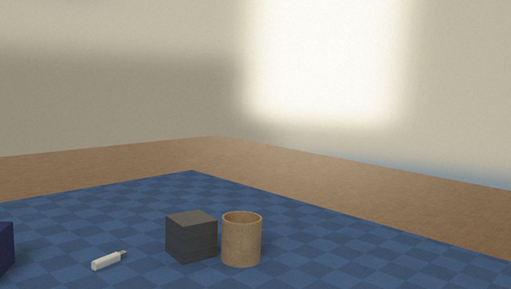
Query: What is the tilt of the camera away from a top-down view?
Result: about 80°
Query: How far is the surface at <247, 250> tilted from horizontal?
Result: about 90°
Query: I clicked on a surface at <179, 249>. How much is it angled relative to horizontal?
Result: about 90°
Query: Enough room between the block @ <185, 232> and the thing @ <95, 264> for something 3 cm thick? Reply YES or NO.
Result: YES
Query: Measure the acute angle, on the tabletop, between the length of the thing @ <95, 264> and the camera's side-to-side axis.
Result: about 56°
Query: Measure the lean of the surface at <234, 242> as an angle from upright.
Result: about 0°
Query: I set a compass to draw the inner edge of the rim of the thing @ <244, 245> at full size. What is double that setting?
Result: about 5 cm
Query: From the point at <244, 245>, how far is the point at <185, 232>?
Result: about 8 cm
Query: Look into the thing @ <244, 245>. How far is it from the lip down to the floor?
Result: about 6 cm
